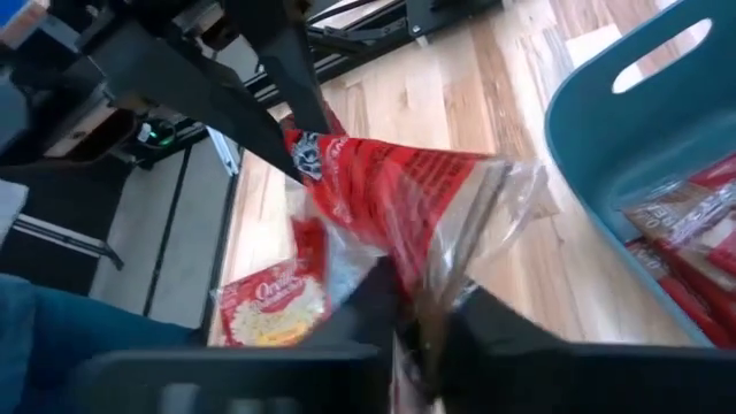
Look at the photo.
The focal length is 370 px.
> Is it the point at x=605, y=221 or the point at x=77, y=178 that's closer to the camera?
The point at x=605, y=221
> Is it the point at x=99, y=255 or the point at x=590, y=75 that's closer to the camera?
The point at x=590, y=75
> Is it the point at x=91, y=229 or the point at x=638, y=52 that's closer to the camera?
The point at x=638, y=52
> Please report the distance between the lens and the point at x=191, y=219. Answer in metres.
2.04 m
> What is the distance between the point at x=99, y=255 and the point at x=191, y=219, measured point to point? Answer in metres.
0.87 m
